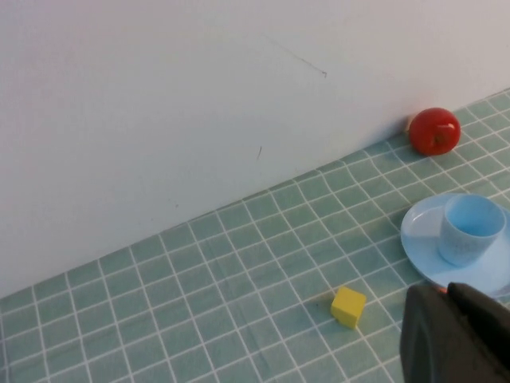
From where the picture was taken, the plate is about 69.2 cm away.
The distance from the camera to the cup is 71.6 cm.
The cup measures 7.9 cm across.
